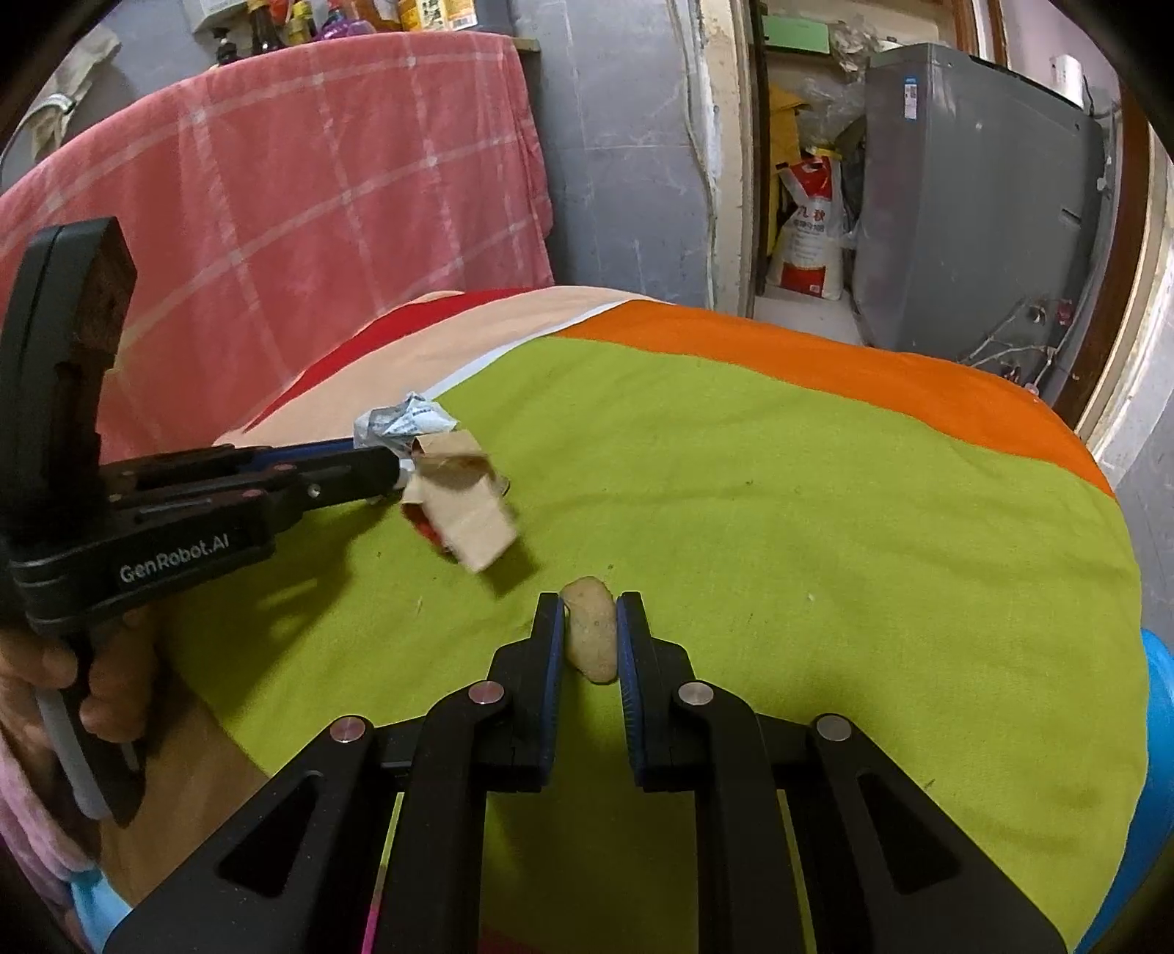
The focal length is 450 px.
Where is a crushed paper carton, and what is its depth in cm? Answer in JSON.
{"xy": [454, 485], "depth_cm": 12.7}
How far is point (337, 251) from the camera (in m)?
0.266
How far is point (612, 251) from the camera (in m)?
0.578
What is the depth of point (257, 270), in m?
0.213
